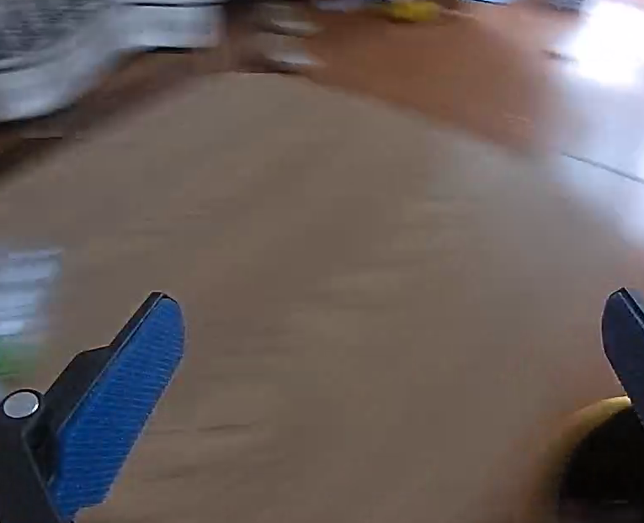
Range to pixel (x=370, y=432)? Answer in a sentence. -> Pixel (x=370, y=432) appears at a camera distance of 272mm.
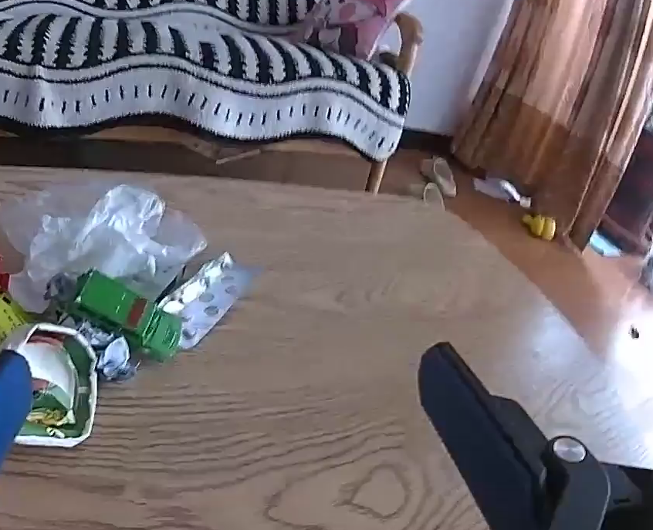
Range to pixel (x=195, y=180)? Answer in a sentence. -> Pixel (x=195, y=180) appears at a camera distance of 506mm.
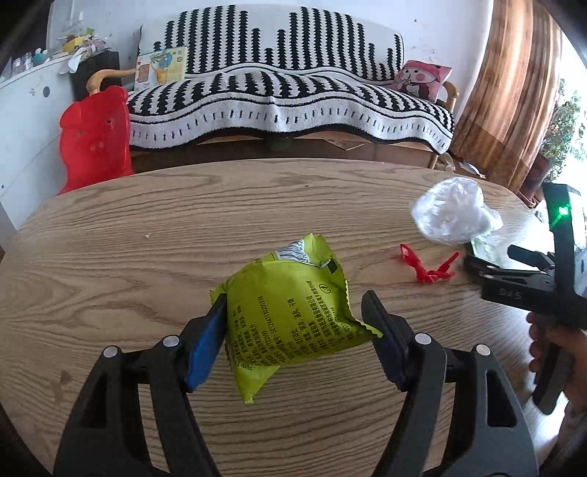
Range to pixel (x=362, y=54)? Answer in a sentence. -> Pixel (x=362, y=54) appears at a camera distance of 949mm.
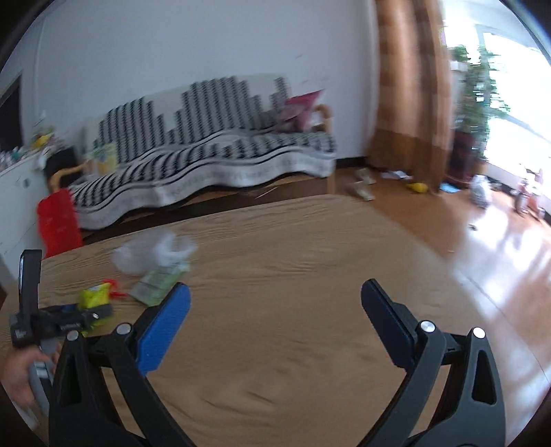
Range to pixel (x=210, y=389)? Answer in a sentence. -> Pixel (x=210, y=389) appears at a camera distance of 159mm.
